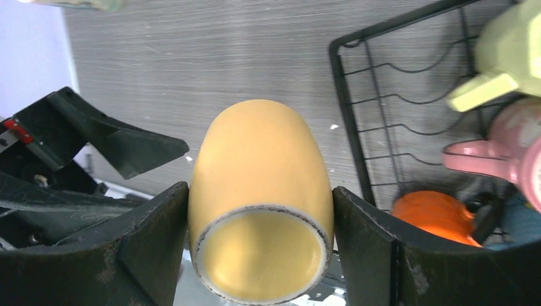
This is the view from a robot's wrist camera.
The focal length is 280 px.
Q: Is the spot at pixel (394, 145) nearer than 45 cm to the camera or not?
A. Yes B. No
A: A
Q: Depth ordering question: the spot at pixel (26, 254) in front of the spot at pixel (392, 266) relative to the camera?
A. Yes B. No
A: A
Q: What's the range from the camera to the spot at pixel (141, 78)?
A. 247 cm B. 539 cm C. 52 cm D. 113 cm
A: C
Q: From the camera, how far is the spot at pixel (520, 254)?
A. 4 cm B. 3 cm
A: A
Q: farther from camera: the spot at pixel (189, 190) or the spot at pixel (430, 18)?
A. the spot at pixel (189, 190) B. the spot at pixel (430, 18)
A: B
